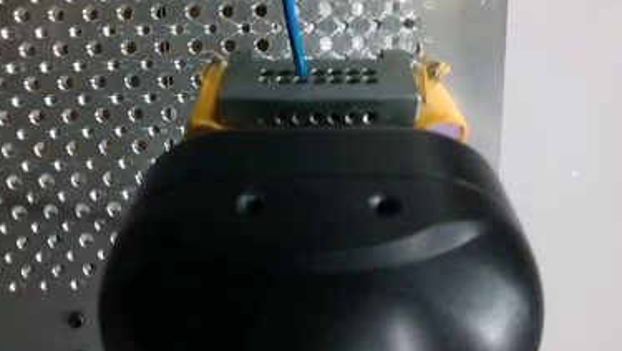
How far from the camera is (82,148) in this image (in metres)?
0.310

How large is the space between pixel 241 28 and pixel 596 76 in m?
0.233

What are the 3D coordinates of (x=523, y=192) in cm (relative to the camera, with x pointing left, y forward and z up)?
(-14.8, 35.2, -1.2)

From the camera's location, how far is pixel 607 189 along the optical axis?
355mm

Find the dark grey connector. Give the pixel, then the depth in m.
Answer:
(319, 103), 0.119 m

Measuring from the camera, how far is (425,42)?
31.2cm

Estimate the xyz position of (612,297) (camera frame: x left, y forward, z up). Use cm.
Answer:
(-22.7, 38.0, -9.2)

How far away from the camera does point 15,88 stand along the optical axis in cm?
30.0

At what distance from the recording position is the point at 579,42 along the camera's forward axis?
0.326 meters

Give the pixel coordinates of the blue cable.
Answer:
(292, 20)

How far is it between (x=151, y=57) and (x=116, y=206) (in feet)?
0.322

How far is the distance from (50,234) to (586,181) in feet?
1.193

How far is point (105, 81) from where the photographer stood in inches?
12.03

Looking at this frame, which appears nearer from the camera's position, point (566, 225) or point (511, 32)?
point (511, 32)

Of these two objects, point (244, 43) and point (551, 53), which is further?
point (551, 53)

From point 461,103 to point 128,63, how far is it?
0.210 metres

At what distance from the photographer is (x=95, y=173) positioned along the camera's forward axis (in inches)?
12.36

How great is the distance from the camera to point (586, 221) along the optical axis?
361mm
